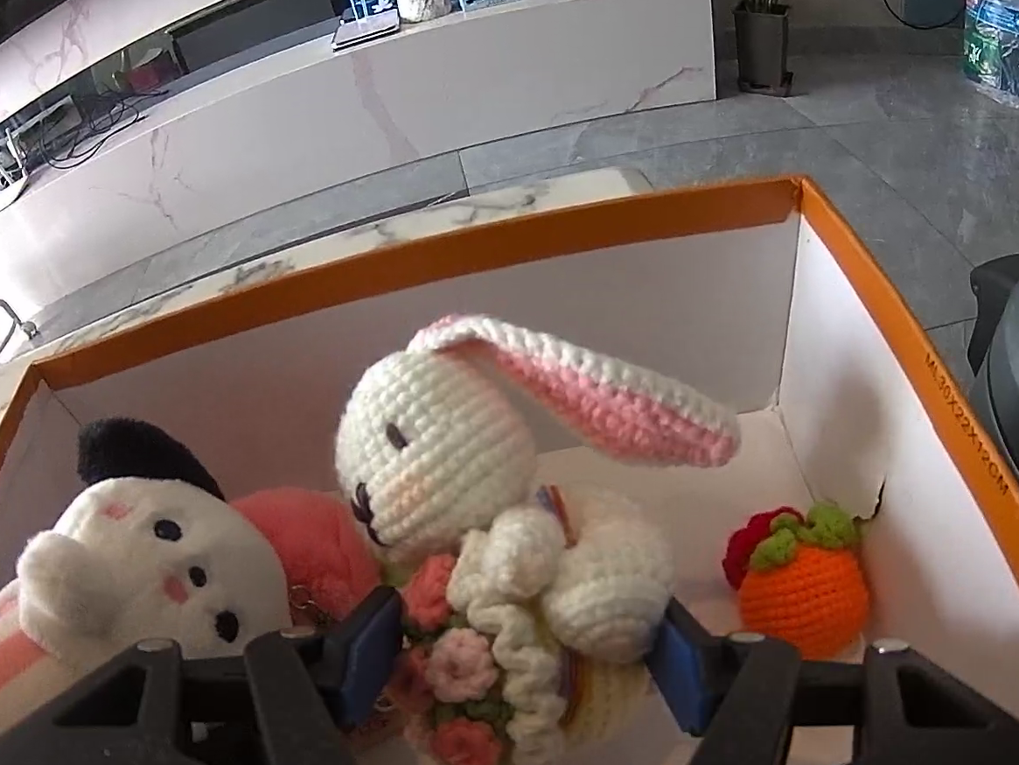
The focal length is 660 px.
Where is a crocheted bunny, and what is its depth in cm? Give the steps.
Position in the image: (436, 453)
Endpoints: (348, 404), (661, 533)
Apparent span = sqrt((661 - 348)^2 + (533 - 404)^2) = 339 px
Real span: about 7.3 cm
Distance from the camera = focal length * real span / apparent span = 660 * 7.3 / 339 = 14.2 cm
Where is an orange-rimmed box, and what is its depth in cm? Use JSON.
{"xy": [743, 291], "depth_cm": 22.1}
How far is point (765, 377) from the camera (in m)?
0.258
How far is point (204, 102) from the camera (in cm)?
118.0
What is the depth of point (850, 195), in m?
1.070
